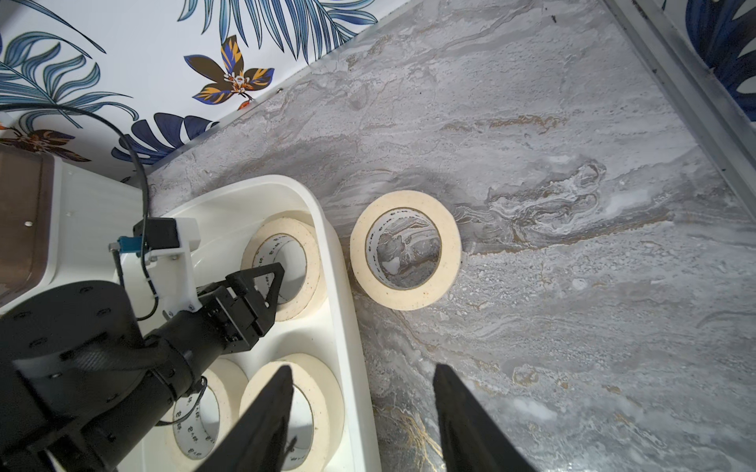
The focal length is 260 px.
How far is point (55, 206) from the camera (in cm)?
36.8
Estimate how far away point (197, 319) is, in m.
0.258
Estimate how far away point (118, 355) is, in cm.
18.5
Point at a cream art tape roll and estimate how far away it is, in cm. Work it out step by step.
Pixel: (405, 203)
Edge pixels: (350, 250), (461, 250)
Size in the image = 461 - 350 = 111 px
Actual size ≈ 11.5 cm
Depth = focal length × actual size / size in the image = 260 × 11.5 / 111 = 26.9 cm
